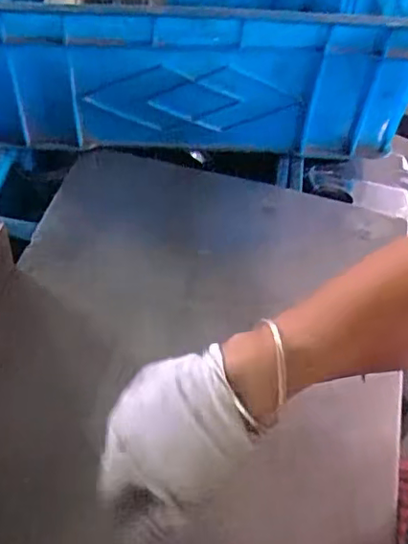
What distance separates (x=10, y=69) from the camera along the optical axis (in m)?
0.535

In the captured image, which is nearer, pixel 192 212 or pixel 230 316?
pixel 230 316

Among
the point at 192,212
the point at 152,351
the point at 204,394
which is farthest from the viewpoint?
the point at 192,212

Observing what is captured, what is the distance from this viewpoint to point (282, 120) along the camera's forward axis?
23.38 inches

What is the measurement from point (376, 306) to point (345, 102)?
0.968 feet

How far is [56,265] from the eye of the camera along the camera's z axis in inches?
20.72

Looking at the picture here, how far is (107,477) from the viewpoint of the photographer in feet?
1.141

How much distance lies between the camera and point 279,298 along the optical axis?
1.731 feet

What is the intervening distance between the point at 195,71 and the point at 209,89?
26 millimetres

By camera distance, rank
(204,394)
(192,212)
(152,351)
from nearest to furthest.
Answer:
(204,394), (152,351), (192,212)

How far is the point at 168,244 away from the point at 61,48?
0.667ft

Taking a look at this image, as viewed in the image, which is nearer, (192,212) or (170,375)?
(170,375)

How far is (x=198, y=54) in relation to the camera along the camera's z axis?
0.524m

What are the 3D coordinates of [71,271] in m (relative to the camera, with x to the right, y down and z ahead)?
(-0.118, -0.001, 0.528)

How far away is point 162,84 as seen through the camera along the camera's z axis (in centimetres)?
55.2

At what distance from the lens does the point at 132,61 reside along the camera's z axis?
53.1 cm

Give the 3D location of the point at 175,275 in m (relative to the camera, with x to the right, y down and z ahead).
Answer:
(-0.026, 0.002, 0.540)

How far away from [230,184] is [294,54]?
145 millimetres

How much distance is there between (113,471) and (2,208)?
13.49 inches

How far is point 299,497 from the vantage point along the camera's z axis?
0.439 meters

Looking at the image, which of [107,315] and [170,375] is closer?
[170,375]

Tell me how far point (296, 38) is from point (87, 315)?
0.306m

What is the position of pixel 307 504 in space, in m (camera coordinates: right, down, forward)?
(0.074, 0.163, 0.439)
